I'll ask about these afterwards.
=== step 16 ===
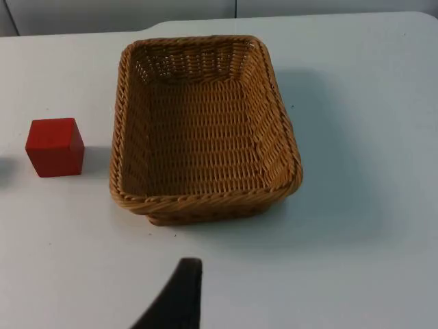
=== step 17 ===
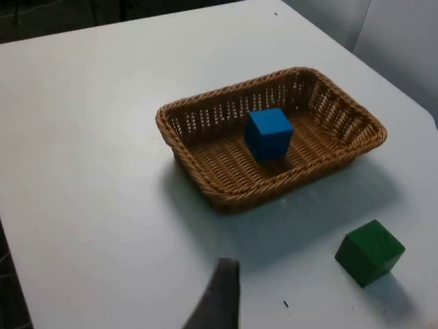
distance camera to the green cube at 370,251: 469 millimetres
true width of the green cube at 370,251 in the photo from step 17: 68 millimetres
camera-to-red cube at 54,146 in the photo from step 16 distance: 472 millimetres
